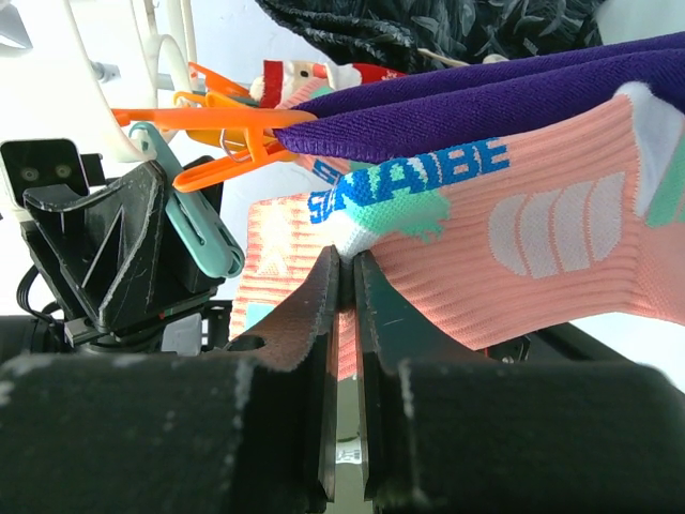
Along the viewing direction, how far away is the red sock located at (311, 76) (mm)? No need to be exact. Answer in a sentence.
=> The z-distance from the camera to the red sock located at (311, 76) is 276 mm.
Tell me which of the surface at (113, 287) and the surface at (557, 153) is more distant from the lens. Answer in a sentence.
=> Comparing how far the surface at (113, 287) and the surface at (557, 153) are from the camera, the farther is the surface at (113, 287).
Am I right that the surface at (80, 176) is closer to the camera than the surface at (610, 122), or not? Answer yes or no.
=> no
